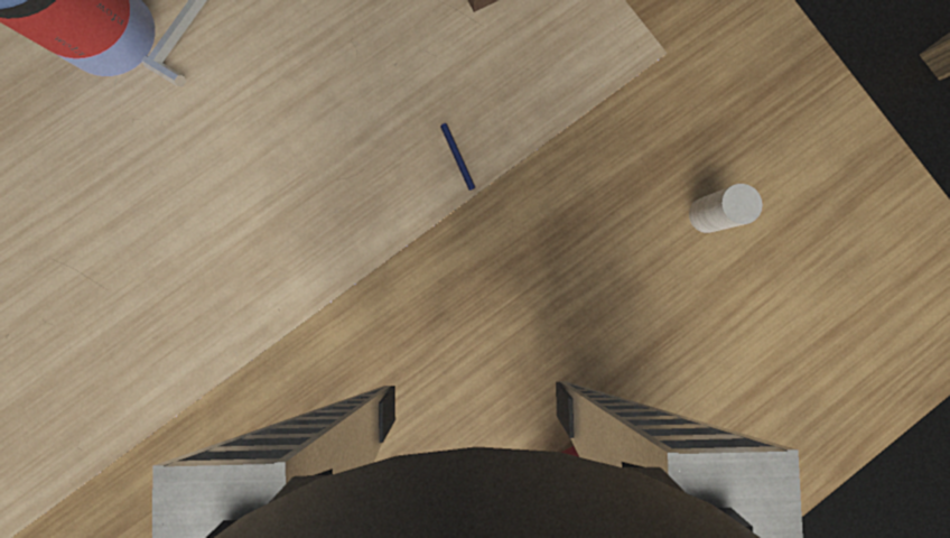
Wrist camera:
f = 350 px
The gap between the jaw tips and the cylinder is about 6 inches.
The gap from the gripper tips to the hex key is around 10 inches.
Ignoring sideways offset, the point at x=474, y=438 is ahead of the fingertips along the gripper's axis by 2 inches.
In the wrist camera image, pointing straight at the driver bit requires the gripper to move up.
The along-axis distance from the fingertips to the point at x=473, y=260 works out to 2 inches.
